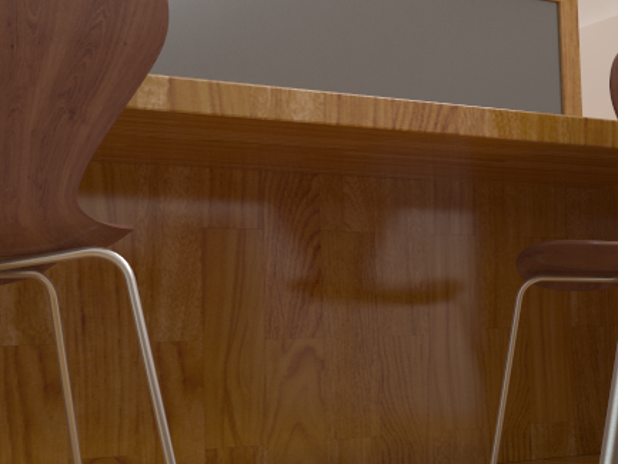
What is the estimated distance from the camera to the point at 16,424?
6.72 feet

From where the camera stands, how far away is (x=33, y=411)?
2061mm

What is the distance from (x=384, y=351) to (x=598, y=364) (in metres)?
0.53

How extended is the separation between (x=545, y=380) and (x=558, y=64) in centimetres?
69

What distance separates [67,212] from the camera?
1466 millimetres

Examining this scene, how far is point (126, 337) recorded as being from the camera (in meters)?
2.14

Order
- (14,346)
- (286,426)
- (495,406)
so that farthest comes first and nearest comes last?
(495,406) > (286,426) > (14,346)

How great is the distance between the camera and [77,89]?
1461mm

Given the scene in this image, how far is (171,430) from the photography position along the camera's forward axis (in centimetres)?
217

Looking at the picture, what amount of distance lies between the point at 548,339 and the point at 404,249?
39cm

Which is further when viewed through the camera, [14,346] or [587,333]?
[587,333]

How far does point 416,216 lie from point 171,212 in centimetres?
50

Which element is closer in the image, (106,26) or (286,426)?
(106,26)

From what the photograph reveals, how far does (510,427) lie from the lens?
2.49 metres

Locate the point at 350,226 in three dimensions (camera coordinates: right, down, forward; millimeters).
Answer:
(78, -10, 2368)

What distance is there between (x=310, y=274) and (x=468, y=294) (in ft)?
1.16

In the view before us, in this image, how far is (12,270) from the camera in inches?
66.1

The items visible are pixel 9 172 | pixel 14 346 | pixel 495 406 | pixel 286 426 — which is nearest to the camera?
pixel 9 172

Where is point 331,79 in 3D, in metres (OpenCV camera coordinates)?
(0.05, -0.29, 2.43)

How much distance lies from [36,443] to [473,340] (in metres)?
0.87

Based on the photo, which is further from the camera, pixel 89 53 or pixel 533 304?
pixel 533 304

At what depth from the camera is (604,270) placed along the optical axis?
211 centimetres

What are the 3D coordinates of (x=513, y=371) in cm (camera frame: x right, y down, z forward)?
(41, 28, 251)
